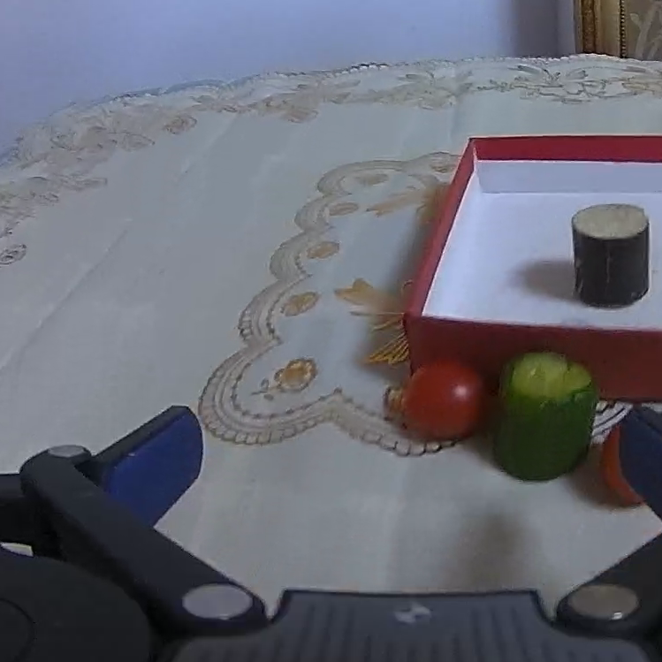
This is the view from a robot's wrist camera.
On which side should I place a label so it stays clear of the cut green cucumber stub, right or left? Left.
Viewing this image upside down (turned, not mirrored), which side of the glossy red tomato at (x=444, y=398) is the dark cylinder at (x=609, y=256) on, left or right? Left.
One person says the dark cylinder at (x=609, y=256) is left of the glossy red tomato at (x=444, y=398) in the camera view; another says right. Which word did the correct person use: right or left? Right.
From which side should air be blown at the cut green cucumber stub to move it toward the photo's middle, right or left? Right.
